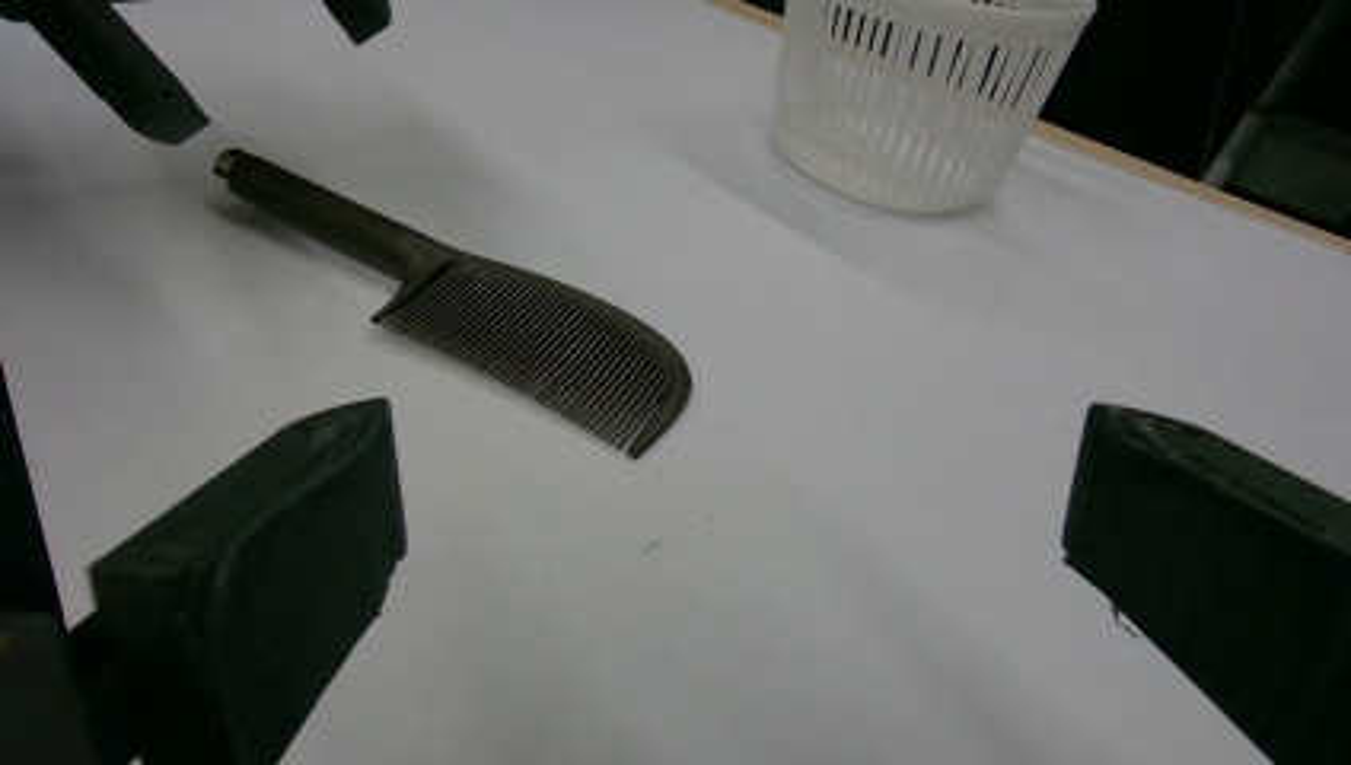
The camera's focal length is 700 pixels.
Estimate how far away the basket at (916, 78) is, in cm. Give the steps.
Physical size ≈ 12.3 cm
Opposite edges: (775, 106), (1040, 106)
Apparent size = 1040 − 775 = 265 px
Distance = focal length × physical size / apparent size = 700 × 12.3 / 265 = 32.5 cm
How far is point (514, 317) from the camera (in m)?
0.241
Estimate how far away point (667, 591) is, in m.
0.176
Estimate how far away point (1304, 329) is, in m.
0.292
